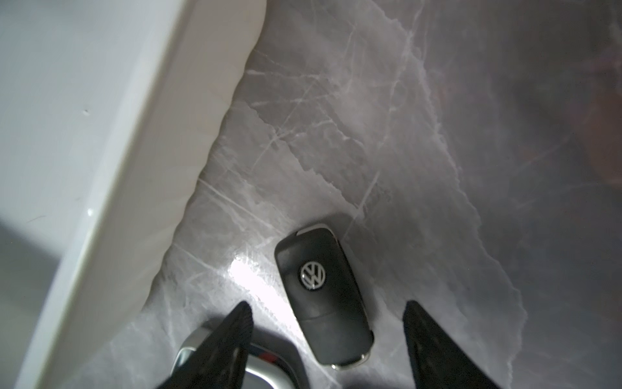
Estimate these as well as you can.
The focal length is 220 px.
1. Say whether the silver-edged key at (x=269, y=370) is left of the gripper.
Yes.
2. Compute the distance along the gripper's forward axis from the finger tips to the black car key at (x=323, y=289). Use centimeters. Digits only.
1.0
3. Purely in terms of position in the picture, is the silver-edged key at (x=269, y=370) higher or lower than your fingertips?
Lower.
